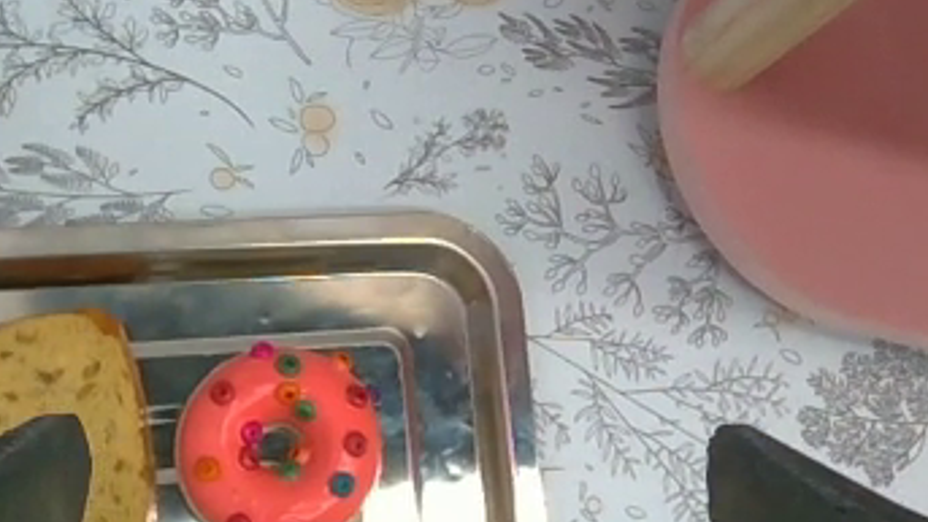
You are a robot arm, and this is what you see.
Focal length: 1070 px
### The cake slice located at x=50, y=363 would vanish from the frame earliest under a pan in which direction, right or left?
Right

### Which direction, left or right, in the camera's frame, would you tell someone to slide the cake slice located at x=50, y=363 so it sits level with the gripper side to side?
Right

